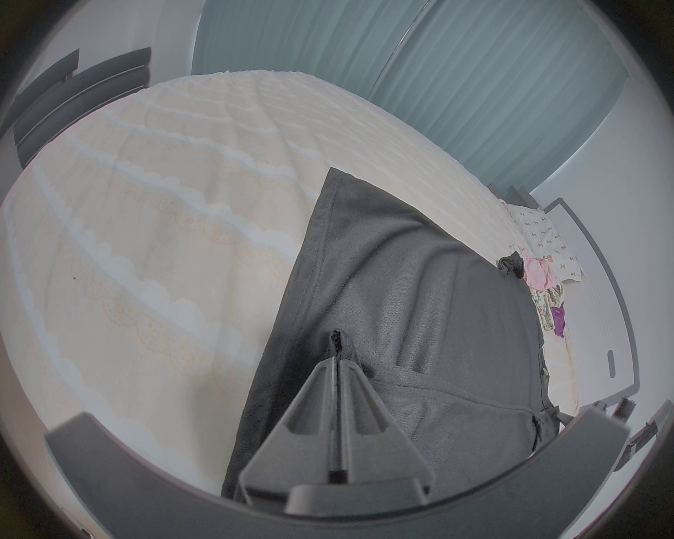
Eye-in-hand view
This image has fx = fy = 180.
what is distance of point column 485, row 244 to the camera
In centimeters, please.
34.4 cm
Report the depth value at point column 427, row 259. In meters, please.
0.197 m
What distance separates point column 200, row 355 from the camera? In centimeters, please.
7.9 cm
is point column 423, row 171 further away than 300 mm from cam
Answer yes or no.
Yes
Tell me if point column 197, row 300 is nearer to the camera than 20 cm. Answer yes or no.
Yes
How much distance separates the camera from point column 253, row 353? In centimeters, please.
9.2 cm
